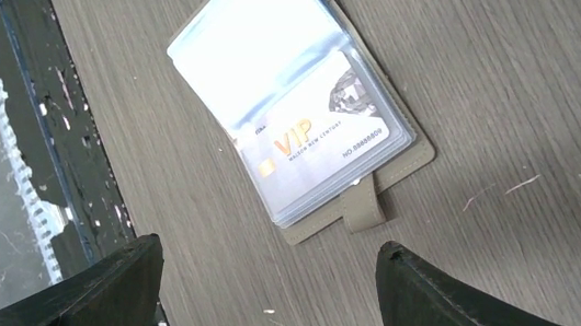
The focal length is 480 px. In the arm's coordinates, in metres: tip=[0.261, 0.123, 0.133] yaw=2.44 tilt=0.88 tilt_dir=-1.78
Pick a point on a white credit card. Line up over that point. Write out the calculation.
White credit card: at (321, 127)
Spot straight below the gripper: (379, 204)
Gap right in the image ≈ -0.031 m
Gap up in the image ≈ 0.040 m
Image right, in the arm's axes = (cos(yaw), sin(yaw)) = (cos(2.44), sin(2.44)) = (-0.764, 0.645)
Image up, in the arm's axes = (-sin(yaw), cos(yaw)) = (-0.645, -0.764)
Move = gap right · image right + gap up · image up = -0.031 · (-0.764, 0.645) + 0.040 · (-0.645, -0.764) = (-0.002, -0.051) m
Target = tip + move = (0.261, 0.123) + (-0.002, -0.051) = (0.259, 0.072) m
Distance to move = √((-0.002)² + (-0.051)²) = 0.051 m
Lined up before moving (within 0.02 m)? 0.051 ≥ 0.02, so no
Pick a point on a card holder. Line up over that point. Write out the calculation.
Card holder: at (354, 205)
Spot straight below the gripper: (379, 204)
Gap right in the image ≈ -0.014 m
Gap up in the image ≈ -0.001 m
Image right, in the arm's axes = (cos(yaw), sin(yaw)) = (cos(2.44), sin(2.44)) = (-0.764, 0.645)
Image up, in the arm's axes = (-sin(yaw), cos(yaw)) = (-0.645, -0.764)
Move = gap right · image right + gap up · image up = -0.014 · (-0.764, 0.645) + (-0.001) · (-0.645, -0.764) = (0.011, -0.008) m
Target = tip + move = (0.261, 0.123) + (0.011, -0.008) = (0.272, 0.115) m
Distance to move = √(0.011² + (-0.008)²) = 0.014 m
Lined up before moving (within 0.02 m)? 0.014 < 0.02, so yes
